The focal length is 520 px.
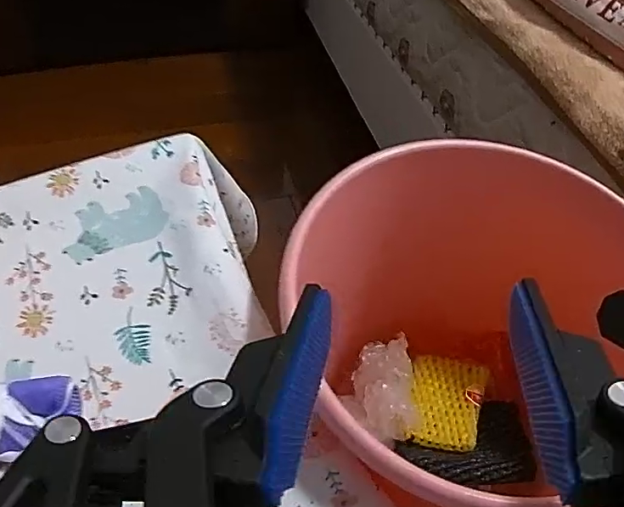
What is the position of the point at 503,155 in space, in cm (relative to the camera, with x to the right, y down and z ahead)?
(11.8, -6.0, 30.6)

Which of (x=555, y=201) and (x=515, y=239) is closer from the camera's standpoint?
(x=555, y=201)

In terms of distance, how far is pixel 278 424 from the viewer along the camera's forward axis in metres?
0.084

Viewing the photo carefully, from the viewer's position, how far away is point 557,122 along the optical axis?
48.0 cm

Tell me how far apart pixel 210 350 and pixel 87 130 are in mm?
1014

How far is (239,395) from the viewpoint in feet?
0.286

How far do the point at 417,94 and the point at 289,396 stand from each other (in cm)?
74.4

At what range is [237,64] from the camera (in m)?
1.282

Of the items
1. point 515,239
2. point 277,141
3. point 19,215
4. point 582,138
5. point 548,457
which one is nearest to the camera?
point 548,457

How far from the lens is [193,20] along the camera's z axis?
1202mm

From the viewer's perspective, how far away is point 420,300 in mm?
382

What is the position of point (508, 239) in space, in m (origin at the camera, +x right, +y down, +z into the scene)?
(0.133, -0.007, 0.339)

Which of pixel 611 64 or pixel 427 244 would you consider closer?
pixel 427 244

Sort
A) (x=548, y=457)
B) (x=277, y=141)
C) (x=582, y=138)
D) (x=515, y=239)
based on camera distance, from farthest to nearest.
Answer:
(x=277, y=141) → (x=582, y=138) → (x=515, y=239) → (x=548, y=457)

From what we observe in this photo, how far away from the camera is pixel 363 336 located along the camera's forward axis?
1.242ft

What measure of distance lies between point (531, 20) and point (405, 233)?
0.358 meters

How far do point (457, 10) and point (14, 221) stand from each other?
0.558 meters

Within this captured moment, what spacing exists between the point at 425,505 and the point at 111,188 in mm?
241

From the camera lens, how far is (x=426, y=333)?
0.400m

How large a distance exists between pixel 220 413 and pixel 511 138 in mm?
561

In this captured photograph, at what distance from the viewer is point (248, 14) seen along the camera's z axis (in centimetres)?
122.5

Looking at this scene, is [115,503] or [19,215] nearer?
[115,503]

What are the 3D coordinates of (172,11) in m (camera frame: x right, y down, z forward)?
(-0.368, -0.574, 1.167)
